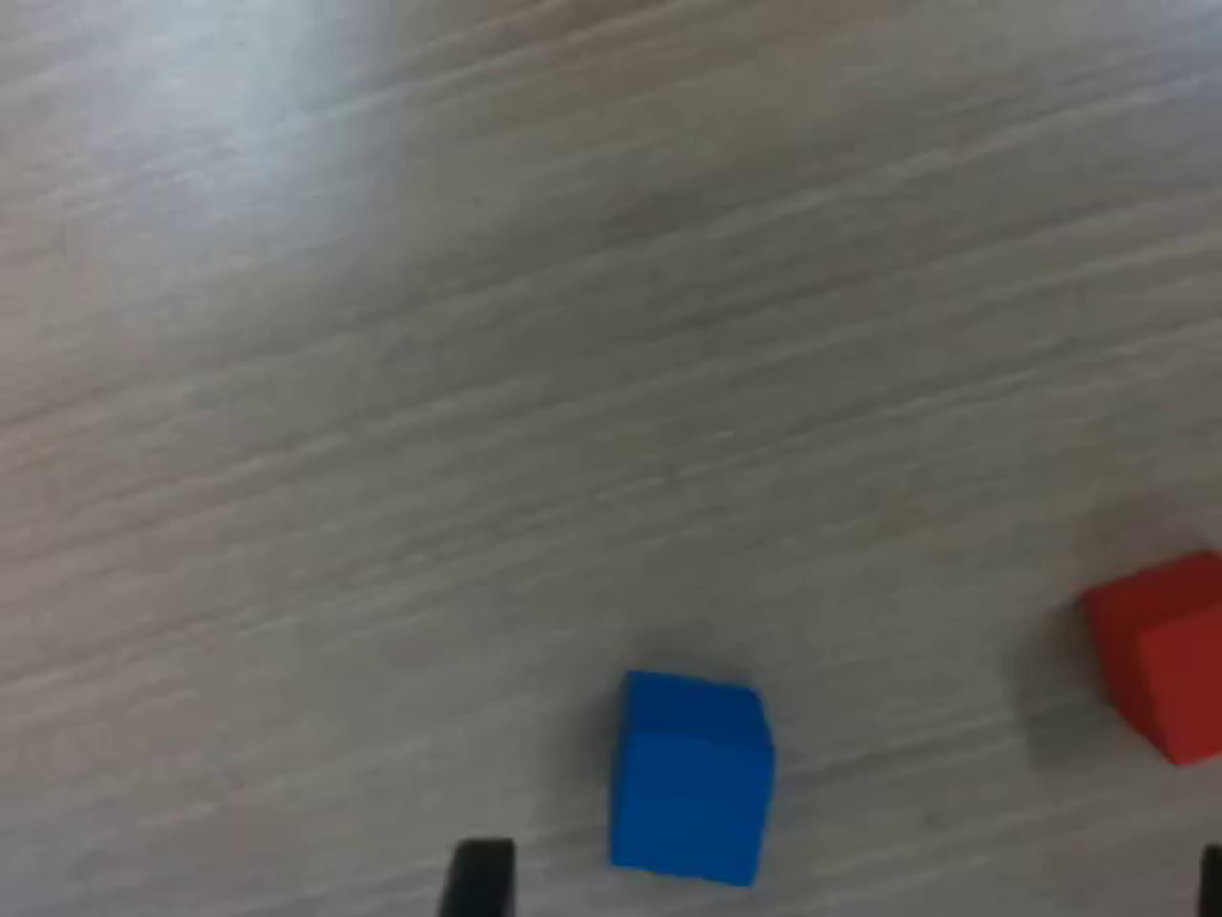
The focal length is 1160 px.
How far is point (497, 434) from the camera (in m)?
0.213
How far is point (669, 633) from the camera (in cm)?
22.0
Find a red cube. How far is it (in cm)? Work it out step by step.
Pixel: (1156, 619)
Endpoints: (1152, 570), (1152, 742)
Apparent size = 742 − 570 = 172 px
True size ≈ 3.1 cm
Distance = focal length × true size ÷ apparent size = 1160 × 3.1 ÷ 172 = 20.9 cm
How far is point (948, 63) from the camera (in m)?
0.201
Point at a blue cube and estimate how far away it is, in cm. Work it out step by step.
Pixel: (697, 759)
Endpoints: (682, 875), (706, 681)
Apparent size = √((706 − 682)² + (875 − 681)²) = 195 px
True size ≈ 3.5 cm
Distance = focal length × true size ÷ apparent size = 1160 × 3.5 ÷ 195 = 20.8 cm
